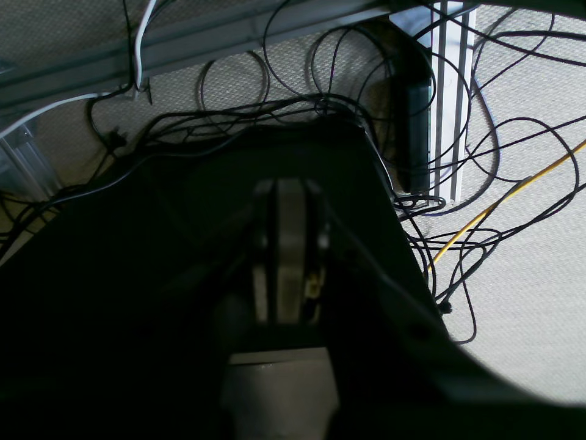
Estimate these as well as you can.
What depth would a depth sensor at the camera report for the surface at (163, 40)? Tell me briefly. The depth of the surface at (163, 40) is 21.1 in.
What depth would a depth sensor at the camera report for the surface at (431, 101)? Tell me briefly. The depth of the surface at (431, 101) is 23.4 in.
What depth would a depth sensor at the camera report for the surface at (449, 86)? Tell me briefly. The depth of the surface at (449, 86) is 22.8 in.
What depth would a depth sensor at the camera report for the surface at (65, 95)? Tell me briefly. The depth of the surface at (65, 95) is 23.0 in.
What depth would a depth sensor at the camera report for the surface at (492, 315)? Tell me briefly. The depth of the surface at (492, 315) is 38.5 in.
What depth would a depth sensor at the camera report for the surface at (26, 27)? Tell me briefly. The depth of the surface at (26, 27) is 21.9 in.
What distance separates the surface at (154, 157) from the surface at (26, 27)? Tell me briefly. The surface at (154, 157) and the surface at (26, 27) sit about 12.2 in from each other.
